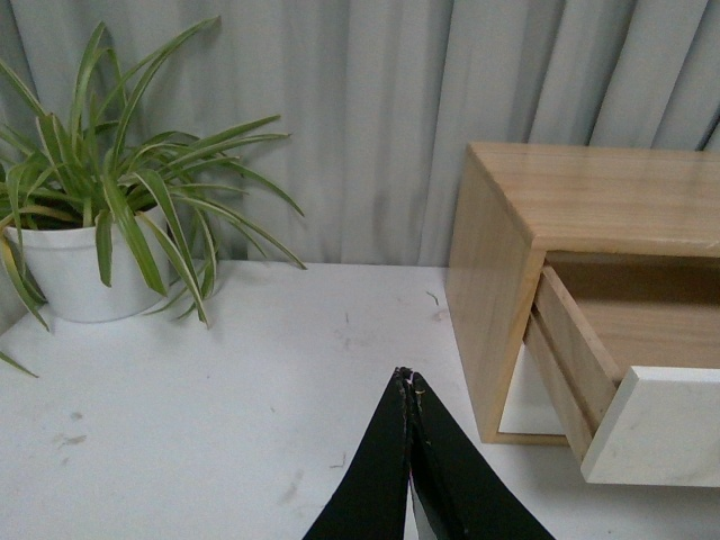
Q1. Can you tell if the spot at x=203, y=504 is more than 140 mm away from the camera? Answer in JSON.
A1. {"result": true}

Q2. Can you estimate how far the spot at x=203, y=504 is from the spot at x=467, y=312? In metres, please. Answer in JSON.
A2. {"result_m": 0.32}

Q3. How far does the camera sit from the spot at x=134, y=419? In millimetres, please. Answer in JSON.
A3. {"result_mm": 427}

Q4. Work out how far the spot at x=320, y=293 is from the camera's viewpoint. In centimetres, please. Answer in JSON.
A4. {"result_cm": 63}

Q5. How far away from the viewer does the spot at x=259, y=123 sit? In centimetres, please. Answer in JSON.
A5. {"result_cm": 58}

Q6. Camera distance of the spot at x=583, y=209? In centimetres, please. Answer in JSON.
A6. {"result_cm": 35}

